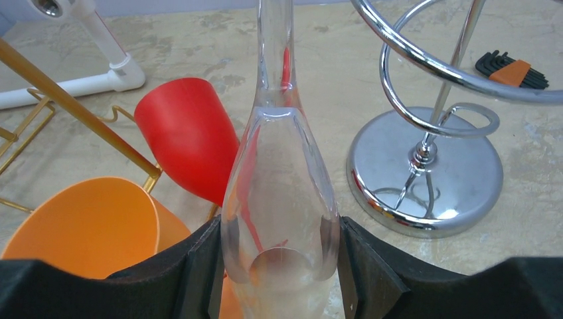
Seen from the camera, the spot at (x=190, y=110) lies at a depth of 247 millimeters.
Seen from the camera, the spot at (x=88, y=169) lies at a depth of 381 millimeters.
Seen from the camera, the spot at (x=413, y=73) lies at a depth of 375 millimeters.
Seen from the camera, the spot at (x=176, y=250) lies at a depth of 93 millimeters.
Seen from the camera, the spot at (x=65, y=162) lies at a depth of 394 millimeters.
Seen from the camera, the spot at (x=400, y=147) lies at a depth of 301 millimeters.
